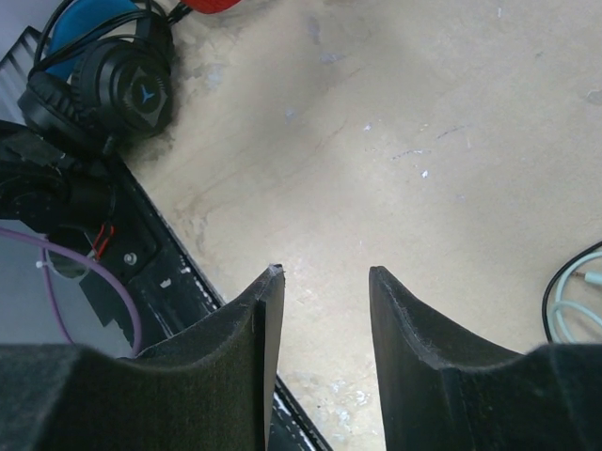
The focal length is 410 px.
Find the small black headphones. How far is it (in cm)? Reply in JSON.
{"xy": [97, 110], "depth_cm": 39.1}
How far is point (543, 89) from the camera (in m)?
0.34
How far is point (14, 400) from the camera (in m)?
0.03
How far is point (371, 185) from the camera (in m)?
0.38
